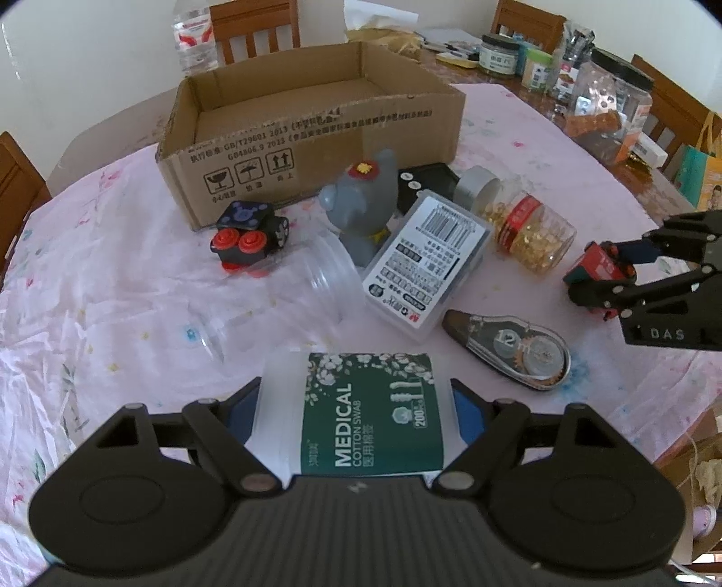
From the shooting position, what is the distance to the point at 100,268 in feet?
0.778

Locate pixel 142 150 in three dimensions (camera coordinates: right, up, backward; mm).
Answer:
(-282, 201, -343)

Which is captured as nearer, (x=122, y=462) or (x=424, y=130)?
(x=122, y=462)

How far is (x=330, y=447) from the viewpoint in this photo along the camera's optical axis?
0.116 meters

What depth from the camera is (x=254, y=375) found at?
0.190 m

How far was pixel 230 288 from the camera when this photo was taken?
0.735 feet

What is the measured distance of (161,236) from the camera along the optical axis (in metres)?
0.255

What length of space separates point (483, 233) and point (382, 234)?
6.6 centimetres

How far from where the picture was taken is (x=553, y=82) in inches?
16.36

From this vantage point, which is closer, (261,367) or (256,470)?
(256,470)

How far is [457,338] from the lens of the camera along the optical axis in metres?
0.194

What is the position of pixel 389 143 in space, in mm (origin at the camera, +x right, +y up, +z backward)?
(26, 131, -254)

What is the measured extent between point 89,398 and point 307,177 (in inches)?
9.37

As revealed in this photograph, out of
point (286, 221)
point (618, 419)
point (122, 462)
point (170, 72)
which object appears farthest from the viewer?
point (170, 72)

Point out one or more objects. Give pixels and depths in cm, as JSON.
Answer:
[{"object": "pink tablecloth", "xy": [113, 294], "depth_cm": 22.2}]

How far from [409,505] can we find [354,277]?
5.31 inches

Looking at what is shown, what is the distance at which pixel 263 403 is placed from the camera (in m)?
0.130

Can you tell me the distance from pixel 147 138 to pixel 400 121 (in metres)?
0.385
